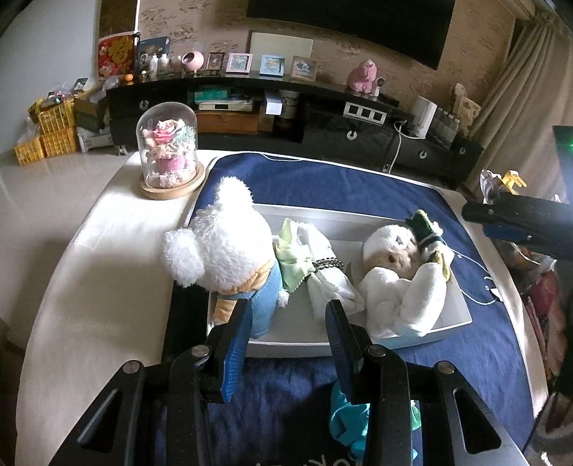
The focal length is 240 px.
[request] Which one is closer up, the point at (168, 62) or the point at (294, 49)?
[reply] the point at (168, 62)
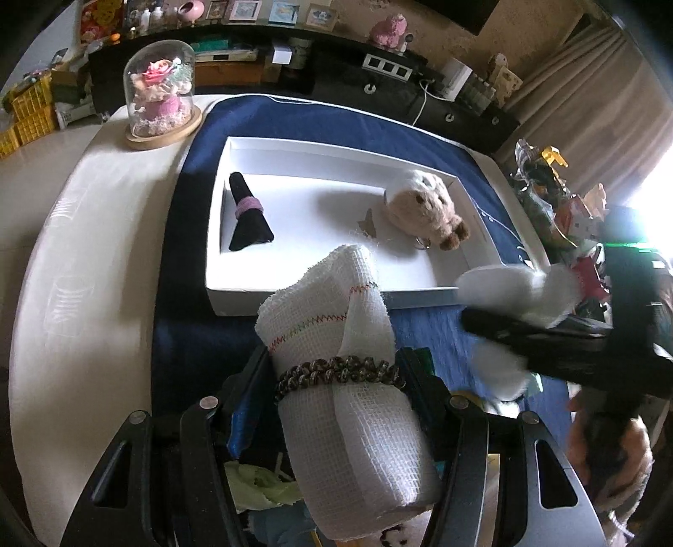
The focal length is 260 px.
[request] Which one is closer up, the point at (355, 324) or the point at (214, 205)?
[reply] the point at (355, 324)
